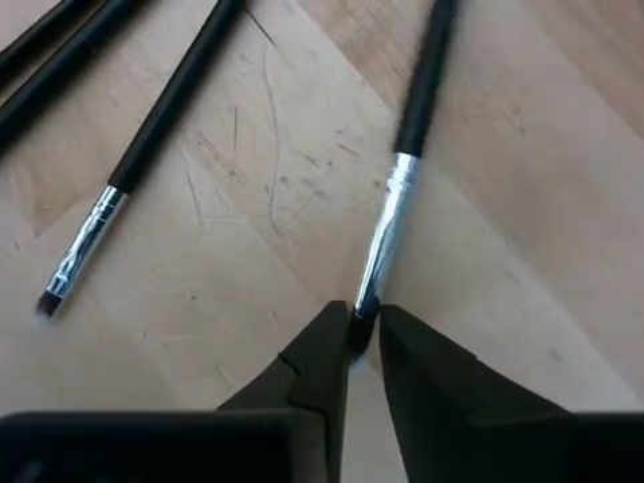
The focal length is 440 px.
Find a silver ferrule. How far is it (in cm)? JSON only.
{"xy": [110, 200], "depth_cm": 10.9}
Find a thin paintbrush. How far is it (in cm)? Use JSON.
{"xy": [140, 156], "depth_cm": 10.8}
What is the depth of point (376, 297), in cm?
11.0
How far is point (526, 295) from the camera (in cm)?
11.3
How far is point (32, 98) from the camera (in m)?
0.109
